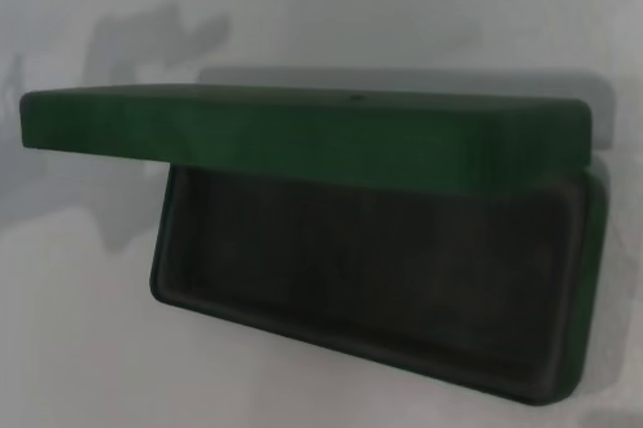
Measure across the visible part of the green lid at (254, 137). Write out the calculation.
Actual size ~ 16.2 cm
Endpoints: (23, 129), (590, 149)
Apparent size = sqrt((590 - 23)**2 + (149 - 129)**2) = 567 px
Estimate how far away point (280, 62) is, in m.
0.282
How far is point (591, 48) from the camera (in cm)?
22.0
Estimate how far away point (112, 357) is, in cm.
30.9
